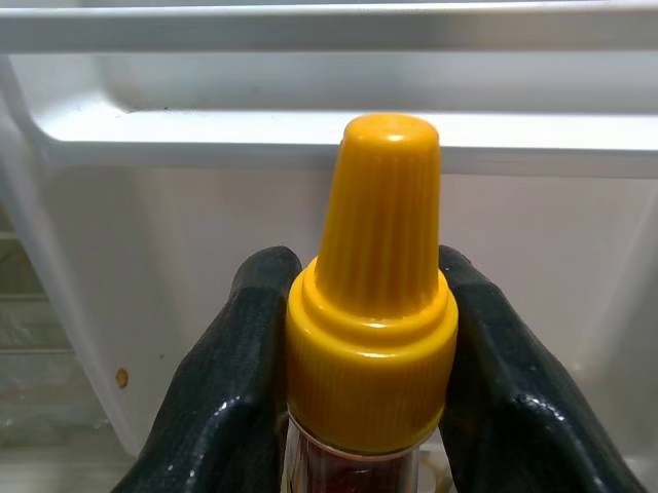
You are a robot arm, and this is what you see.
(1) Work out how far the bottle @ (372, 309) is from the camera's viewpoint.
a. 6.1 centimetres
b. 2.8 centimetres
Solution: a. 6.1 centimetres
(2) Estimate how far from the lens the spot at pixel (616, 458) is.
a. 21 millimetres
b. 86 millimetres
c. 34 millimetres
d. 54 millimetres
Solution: d. 54 millimetres
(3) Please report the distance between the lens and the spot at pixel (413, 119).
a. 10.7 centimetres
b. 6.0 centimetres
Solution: b. 6.0 centimetres
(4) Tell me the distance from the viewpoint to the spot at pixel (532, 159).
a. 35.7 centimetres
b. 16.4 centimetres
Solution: b. 16.4 centimetres
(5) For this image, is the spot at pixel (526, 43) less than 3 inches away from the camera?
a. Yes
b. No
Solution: b. No
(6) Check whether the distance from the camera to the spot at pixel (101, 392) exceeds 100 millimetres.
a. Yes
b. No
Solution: a. Yes
